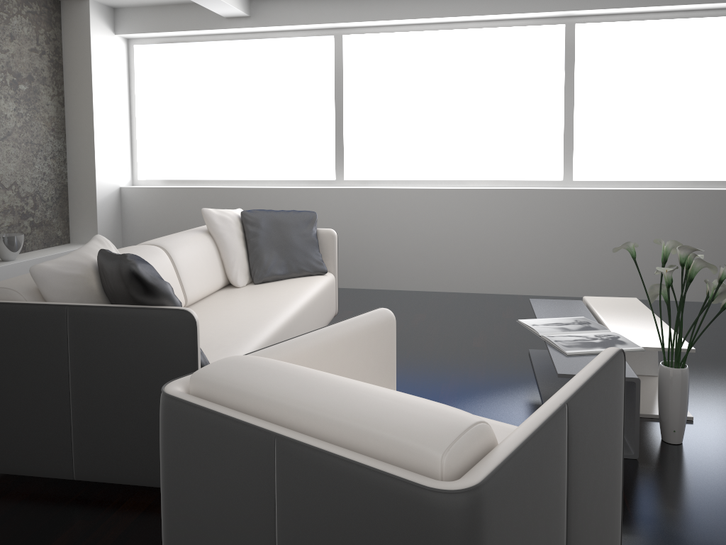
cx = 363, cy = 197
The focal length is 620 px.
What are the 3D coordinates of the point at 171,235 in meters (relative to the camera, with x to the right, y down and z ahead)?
(-1.08, 0.22, 3.52)

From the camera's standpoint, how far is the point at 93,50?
17.8 ft

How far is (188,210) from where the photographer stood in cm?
568

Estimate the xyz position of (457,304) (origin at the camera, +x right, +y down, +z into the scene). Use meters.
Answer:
(0.73, 0.82, 4.82)

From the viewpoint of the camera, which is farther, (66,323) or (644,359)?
(644,359)

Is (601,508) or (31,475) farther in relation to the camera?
(31,475)

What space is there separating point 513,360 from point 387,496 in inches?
106

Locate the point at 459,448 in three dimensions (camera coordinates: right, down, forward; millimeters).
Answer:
(157, 406, 1010)

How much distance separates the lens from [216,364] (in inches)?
53.8

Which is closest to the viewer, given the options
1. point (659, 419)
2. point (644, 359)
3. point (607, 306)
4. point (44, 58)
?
point (659, 419)

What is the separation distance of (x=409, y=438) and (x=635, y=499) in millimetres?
1490

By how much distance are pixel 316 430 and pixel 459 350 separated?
2671 millimetres

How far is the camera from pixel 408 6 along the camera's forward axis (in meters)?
5.14

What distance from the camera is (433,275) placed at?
17.2 feet

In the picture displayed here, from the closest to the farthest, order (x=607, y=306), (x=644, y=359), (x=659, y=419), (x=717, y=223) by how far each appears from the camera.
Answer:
1. (x=659, y=419)
2. (x=644, y=359)
3. (x=607, y=306)
4. (x=717, y=223)

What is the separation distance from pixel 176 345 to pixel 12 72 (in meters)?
3.84

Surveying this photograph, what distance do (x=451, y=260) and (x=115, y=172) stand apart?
3153 mm

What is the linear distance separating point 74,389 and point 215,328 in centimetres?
77

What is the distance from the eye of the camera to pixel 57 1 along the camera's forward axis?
5.37 metres

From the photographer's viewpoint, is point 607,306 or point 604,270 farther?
point 604,270

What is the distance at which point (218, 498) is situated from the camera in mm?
1213

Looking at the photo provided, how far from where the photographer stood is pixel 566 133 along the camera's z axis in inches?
203

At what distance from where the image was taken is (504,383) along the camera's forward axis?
10.3 feet
